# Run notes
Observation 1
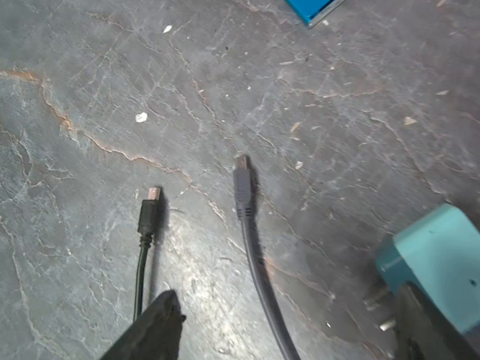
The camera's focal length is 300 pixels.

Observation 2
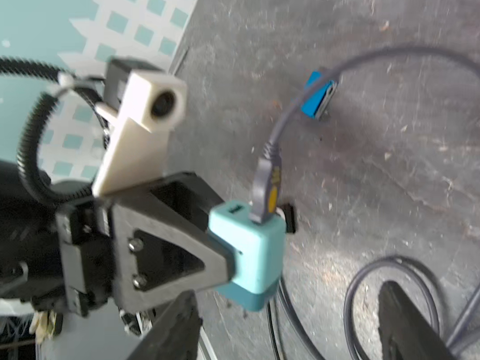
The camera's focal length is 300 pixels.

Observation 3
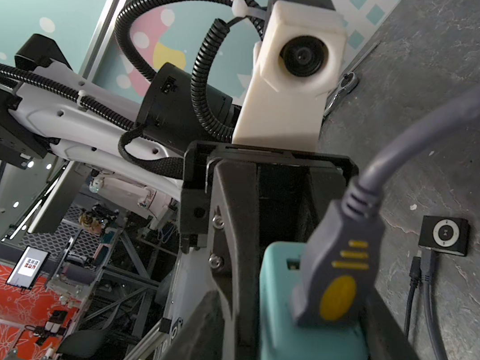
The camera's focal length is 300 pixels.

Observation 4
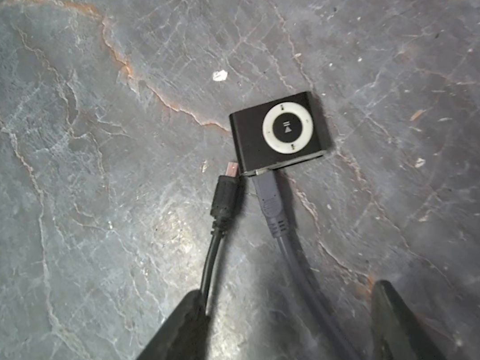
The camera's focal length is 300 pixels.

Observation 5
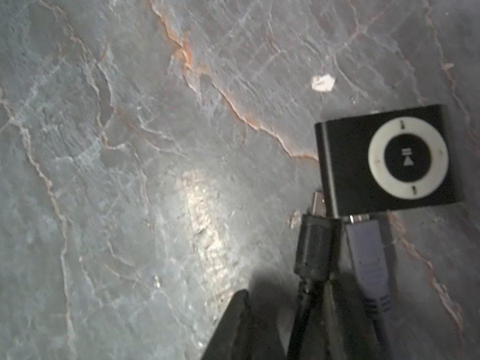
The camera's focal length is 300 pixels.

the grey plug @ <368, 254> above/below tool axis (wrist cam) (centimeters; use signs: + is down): -1.7
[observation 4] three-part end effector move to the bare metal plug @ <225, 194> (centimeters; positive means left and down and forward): (2.7, -0.8, 5.0)
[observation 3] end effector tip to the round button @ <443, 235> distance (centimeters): 23.0
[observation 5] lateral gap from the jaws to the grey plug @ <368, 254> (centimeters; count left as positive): -2.6
